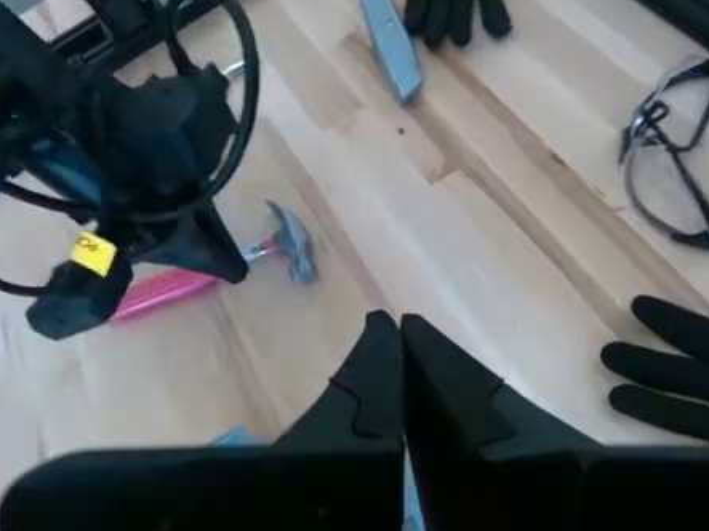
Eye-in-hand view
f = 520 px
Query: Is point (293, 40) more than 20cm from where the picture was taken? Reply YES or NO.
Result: YES.
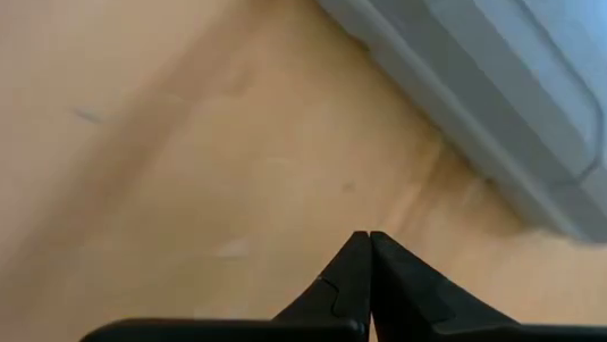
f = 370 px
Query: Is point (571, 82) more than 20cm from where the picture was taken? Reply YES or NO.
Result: NO.
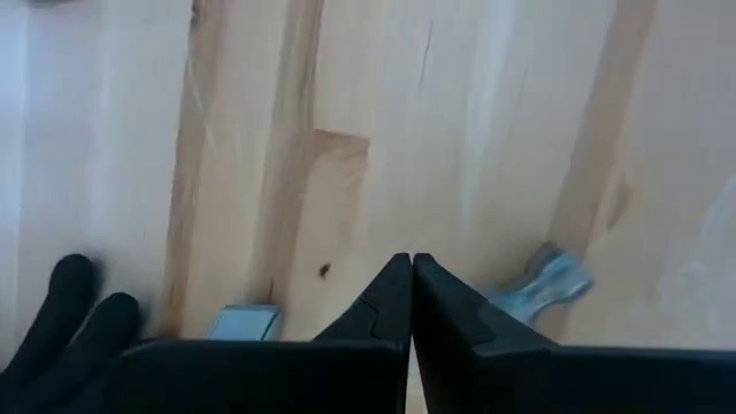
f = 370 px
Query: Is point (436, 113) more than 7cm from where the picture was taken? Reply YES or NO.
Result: YES.
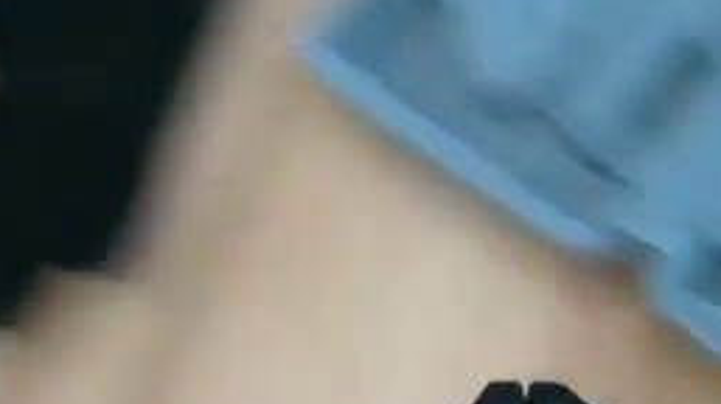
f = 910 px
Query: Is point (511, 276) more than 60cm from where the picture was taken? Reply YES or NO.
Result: NO.
